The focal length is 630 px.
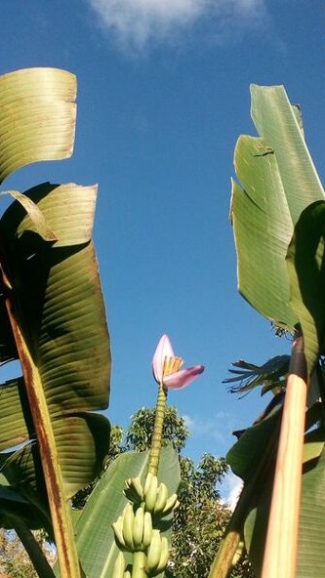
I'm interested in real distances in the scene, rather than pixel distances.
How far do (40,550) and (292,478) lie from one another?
0.83 meters

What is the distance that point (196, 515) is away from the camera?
789 centimetres

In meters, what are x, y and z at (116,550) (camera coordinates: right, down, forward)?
(-0.13, 0.73, 1.74)

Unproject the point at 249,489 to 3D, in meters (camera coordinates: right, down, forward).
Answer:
(0.19, 0.45, 1.39)

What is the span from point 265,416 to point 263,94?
1.06m

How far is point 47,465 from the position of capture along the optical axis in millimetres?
1396

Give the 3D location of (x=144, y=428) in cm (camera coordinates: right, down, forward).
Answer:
(-23, 185, 836)

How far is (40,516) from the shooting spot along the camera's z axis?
5.37ft

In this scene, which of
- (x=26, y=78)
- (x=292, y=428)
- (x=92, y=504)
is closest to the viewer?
(x=292, y=428)

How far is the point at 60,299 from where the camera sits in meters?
1.54

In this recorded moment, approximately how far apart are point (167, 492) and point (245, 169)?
34.3 inches

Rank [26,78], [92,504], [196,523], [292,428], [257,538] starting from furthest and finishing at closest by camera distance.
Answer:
1. [196,523]
2. [92,504]
3. [26,78]
4. [257,538]
5. [292,428]

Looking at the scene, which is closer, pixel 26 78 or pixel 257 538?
pixel 257 538

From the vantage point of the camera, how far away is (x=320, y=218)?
1310 mm

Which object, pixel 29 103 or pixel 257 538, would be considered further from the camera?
pixel 29 103

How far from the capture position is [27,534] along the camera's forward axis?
1.62m

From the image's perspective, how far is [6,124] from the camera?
152 cm

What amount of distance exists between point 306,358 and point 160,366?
1.72 feet

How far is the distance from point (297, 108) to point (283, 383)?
94 cm

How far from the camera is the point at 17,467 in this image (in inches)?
64.5

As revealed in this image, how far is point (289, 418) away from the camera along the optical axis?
3.26ft

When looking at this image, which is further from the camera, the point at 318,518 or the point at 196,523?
the point at 196,523

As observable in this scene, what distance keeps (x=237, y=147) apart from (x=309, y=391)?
2.22ft
